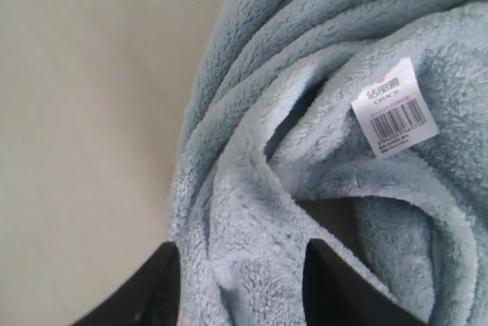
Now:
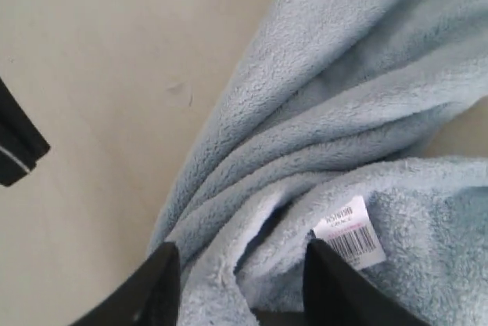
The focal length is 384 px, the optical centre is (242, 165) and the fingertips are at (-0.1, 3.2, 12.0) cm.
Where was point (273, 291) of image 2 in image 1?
[311, 180]
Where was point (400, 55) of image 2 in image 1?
out of view
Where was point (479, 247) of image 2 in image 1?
out of view
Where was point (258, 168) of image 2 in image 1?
[286, 45]
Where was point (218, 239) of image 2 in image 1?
[244, 121]
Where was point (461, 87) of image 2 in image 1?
out of view
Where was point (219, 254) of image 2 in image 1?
[246, 134]
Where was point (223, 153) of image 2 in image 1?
[246, 37]
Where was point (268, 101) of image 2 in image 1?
out of view
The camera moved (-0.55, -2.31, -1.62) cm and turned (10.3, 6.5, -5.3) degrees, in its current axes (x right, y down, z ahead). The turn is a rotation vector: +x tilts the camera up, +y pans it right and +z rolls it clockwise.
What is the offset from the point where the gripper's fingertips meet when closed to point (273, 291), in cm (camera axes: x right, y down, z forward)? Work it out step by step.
Match in image 1: (311, 180)
Lens distortion: small
With the camera's turn undone = (311, 180) rotated by (-10.3, -6.5, 5.3) degrees = (263, 254)
Parallax in y = 254 - 291 = -37 px
Pixels from centre = 254 - 165 = 89 px
Depth = (focal length × move down - pixels from centre × move ahead) / parallax = (384 × (-2.31) - 89 × (-1.62)) / (-37) = (-887.04 - (-144.18)) / (-37) = -742.86 / (-37) = 20.1 cm
Right of the camera = (x - centre x) × depth / focal length = (273 - 242) × 20.1 / 384 = 1.6 cm
Down from the camera = (y - centre y) × depth / focal length = (291 - 165) × 20.1 / 384 = 6.6 cm
From the fingertips = (right, down, depth) - fingertips = (1.6, 6.6, 20.1) - (-0.1, 3.2, 12.0) = (1.7, 3.4, 8.1) cm
Between the fingers? no
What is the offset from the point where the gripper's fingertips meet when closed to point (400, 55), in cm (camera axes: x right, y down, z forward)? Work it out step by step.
Match in image 1: out of view, so can't triangulate
Estimated depth ≈ 23.9 cm
Right of the camera = (x - centre x) × depth / focal length = (400 - 242) × 23.9 / 384 = 9.8 cm
Down from the camera = (y - centre y) × depth / focal length = (55 - 165) × 23.9 / 384 = -6.8 cm
From the fingertips = (right, down, depth) - fingertips = (9.8, -6.8, 23.9) - (-0.1, 3.2, 12.0) = (9.9, -10.0, 11.9) cm
Between the fingers? no
